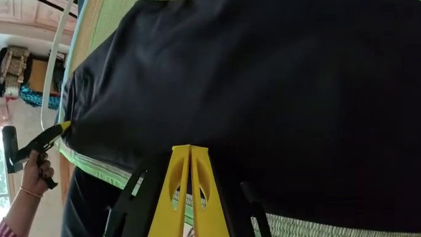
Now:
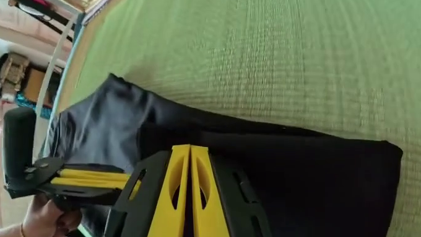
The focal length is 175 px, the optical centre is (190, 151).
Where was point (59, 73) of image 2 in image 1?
[62, 58]
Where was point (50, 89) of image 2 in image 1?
[55, 76]
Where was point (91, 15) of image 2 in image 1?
out of view
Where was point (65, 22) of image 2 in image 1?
out of view
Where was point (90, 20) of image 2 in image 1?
out of view
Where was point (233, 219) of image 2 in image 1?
on the gripper
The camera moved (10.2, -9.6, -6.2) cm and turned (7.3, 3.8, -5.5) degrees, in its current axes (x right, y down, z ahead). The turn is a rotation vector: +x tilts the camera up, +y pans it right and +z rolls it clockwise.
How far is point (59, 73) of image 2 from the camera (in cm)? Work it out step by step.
Same point in image 1: (62, 58)
Lens distortion: too large to triangulate
Depth ~ 175.1 cm
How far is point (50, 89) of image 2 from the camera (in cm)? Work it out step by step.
Same point in image 1: (55, 76)
Lens distortion: too large to triangulate
Depth ~ 171.4 cm
